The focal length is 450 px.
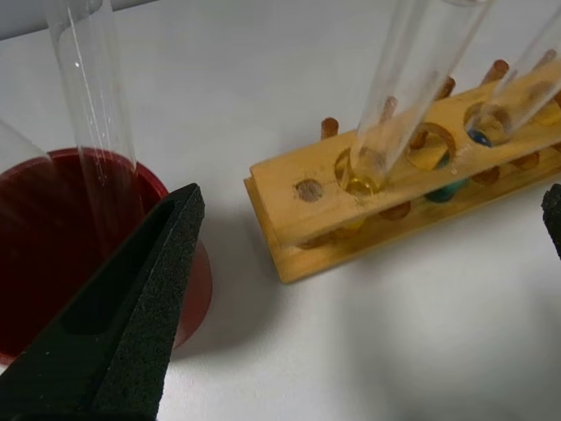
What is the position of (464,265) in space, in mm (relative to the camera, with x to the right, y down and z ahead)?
(107, 32, 249)

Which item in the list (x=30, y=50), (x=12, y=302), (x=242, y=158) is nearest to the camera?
(x=12, y=302)

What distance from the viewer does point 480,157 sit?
0.175 meters

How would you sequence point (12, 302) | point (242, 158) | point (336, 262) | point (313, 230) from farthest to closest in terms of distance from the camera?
point (242, 158) → point (336, 262) → point (12, 302) → point (313, 230)

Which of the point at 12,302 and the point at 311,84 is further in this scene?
the point at 311,84

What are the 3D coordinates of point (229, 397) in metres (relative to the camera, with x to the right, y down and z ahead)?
(-0.025, 0.097, 0.236)

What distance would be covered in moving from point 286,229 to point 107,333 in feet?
0.321

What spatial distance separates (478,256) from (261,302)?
0.128 metres

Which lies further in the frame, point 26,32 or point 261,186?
point 26,32

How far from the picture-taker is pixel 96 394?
0.070 m

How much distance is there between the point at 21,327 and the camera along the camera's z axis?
0.188 m

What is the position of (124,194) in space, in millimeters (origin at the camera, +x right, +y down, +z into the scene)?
(-61, -6, 187)

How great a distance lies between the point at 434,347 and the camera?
0.235 metres

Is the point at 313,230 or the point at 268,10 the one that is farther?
the point at 268,10

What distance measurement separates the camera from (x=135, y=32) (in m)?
0.316

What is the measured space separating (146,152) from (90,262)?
8.1 cm

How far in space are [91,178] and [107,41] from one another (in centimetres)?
16.7

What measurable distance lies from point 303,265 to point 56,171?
0.403 ft

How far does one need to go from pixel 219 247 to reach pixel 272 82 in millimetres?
114

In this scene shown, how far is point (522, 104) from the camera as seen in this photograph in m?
0.177

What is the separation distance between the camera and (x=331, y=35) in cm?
30.6

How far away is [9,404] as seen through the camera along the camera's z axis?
6.8 cm

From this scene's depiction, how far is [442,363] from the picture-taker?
232mm
